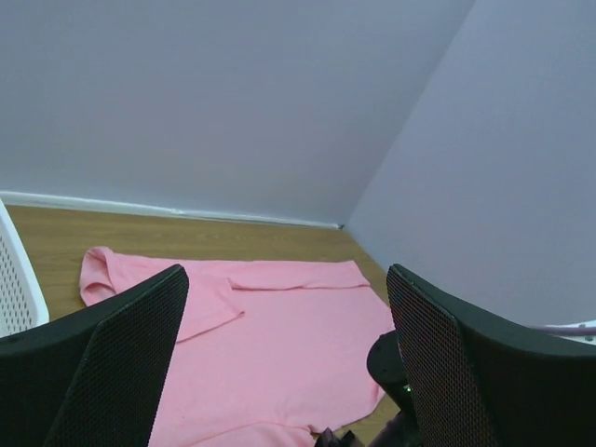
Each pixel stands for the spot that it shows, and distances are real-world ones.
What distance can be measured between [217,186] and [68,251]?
350 mm

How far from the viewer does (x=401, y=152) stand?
1.011 meters

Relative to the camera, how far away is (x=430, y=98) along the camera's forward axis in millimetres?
946

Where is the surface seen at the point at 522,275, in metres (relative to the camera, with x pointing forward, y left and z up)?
(0.761, -0.468, -0.098)

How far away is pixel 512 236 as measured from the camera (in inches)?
30.63

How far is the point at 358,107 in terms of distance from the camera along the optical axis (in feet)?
2.928

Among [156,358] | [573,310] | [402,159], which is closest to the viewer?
[156,358]

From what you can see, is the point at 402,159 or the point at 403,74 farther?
the point at 402,159

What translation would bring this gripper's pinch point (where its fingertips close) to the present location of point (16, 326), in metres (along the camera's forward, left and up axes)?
(0.244, 0.305, -0.090)

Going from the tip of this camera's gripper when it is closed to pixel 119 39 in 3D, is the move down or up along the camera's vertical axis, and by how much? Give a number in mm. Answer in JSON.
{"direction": "up", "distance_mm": 311}

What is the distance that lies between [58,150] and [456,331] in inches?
28.37

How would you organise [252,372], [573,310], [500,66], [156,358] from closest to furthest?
1. [156,358]
2. [252,372]
3. [573,310]
4. [500,66]

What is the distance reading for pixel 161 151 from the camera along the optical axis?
715 millimetres

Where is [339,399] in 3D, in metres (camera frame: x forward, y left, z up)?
(0.553, -0.059, -0.261)

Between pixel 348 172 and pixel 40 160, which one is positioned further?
pixel 348 172

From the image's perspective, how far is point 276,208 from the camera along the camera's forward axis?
978 mm

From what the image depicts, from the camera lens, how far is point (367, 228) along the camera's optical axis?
109.6 centimetres

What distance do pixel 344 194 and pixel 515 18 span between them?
57.5cm

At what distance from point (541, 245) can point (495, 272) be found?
10.9 centimetres

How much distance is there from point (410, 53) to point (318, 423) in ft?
2.665

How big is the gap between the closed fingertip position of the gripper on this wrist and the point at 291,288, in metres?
0.604

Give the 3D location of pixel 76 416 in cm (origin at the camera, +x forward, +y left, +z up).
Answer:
(7.3, 4.6, -3.8)

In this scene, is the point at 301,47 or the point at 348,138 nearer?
the point at 301,47

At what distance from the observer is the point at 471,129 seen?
858 millimetres

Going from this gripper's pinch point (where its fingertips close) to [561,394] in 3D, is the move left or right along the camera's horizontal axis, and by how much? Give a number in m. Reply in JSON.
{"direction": "right", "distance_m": 0.043}

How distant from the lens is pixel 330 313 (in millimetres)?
730

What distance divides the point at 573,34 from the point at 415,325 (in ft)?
2.888
